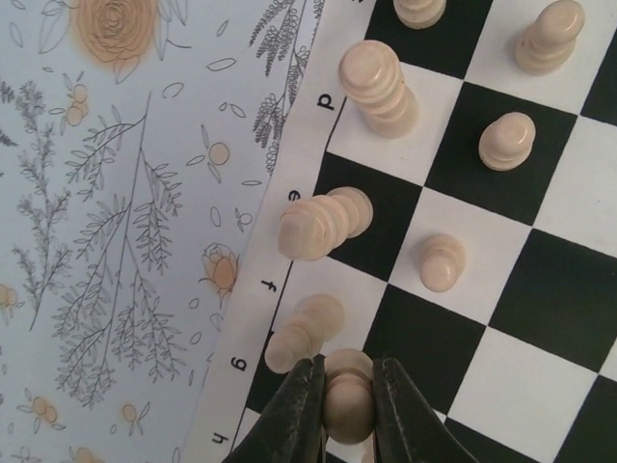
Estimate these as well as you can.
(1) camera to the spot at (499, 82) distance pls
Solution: Roughly 0.129m
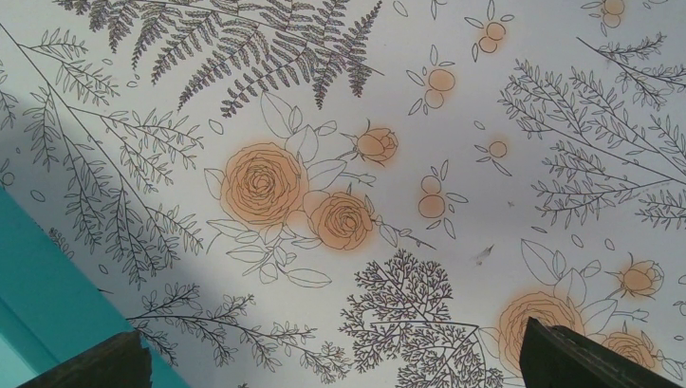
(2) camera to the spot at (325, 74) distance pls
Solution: Roughly 0.198m
